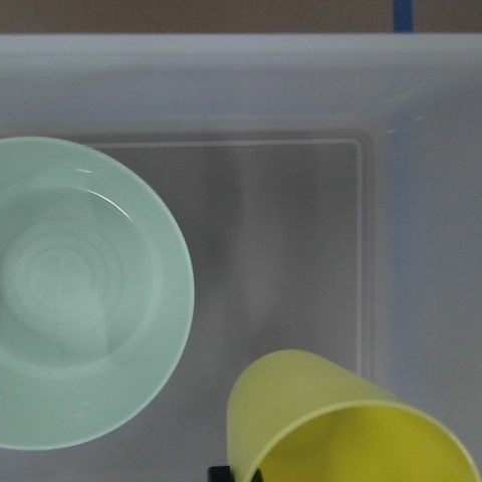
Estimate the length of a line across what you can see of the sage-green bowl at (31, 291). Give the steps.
Actual size ≈ 11.7 cm
Edge pixels: (37, 138), (37, 449)
Apparent size = 449 - 138 = 311 px
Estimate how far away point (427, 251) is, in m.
0.232
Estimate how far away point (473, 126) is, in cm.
22.9
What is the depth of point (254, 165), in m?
0.221
